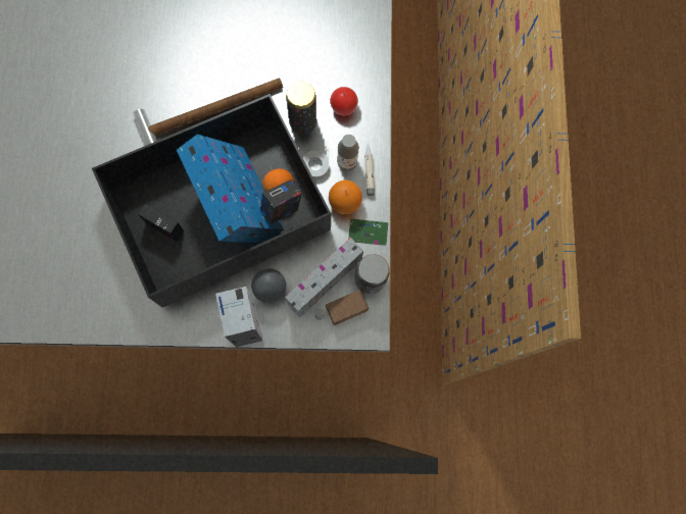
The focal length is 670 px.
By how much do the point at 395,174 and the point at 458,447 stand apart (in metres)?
1.009

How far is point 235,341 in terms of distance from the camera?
4.425 feet

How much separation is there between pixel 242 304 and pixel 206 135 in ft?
1.384

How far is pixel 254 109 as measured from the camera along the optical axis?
1.473 m

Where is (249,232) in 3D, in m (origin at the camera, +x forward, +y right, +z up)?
(1.370, -0.189, 0.051)

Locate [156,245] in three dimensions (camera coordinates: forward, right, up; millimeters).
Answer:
(1481, -406, 26)

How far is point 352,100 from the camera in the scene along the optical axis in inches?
59.92

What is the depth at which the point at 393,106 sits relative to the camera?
2586 millimetres

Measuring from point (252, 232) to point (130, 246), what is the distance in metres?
0.250

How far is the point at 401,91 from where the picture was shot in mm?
2603

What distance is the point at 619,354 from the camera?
7.780 ft

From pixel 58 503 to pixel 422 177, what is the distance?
5.467ft

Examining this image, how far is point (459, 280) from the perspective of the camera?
6.785 ft

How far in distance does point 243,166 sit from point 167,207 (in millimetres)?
197

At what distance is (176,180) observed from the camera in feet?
4.984

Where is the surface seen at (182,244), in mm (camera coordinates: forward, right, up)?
(1483, -351, 28)

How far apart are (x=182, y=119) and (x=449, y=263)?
107.6 centimetres

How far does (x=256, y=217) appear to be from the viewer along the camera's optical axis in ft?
4.555
